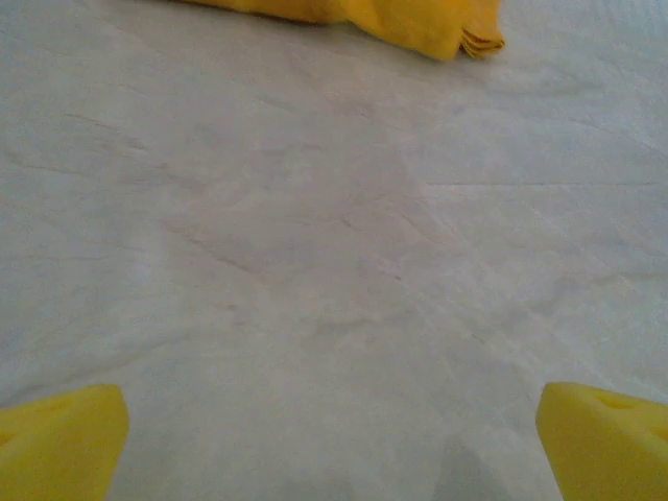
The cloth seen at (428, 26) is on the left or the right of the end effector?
right

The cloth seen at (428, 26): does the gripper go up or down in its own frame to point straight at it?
up

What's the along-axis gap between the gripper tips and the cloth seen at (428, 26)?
~15.4 cm

